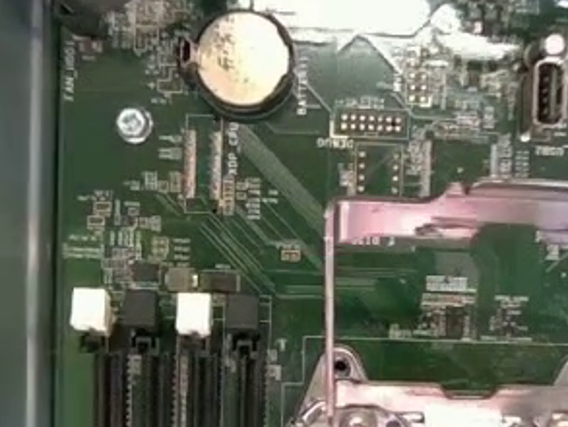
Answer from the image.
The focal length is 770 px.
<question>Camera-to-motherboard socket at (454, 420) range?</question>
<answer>Roughly 16.6 cm.</answer>
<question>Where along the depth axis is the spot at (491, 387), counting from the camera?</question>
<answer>Roughly 17.1 cm.</answer>
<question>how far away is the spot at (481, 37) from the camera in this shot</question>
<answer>Roughly 17.8 cm.</answer>
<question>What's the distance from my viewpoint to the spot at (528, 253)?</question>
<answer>Roughly 17.3 cm.</answer>
